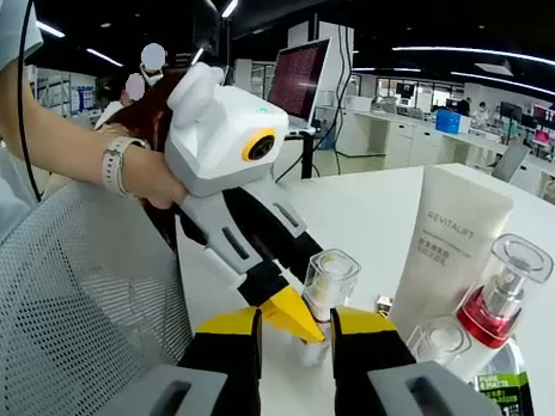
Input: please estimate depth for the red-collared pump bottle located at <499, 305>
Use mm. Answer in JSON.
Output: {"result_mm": 82}
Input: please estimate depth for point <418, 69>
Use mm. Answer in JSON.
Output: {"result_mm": 4333}
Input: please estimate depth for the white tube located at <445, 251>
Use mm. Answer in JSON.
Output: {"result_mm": 119}
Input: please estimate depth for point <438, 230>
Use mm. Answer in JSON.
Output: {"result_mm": 124}
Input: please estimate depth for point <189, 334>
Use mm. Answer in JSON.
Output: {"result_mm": 241}
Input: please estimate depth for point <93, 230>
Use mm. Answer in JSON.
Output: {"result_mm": 207}
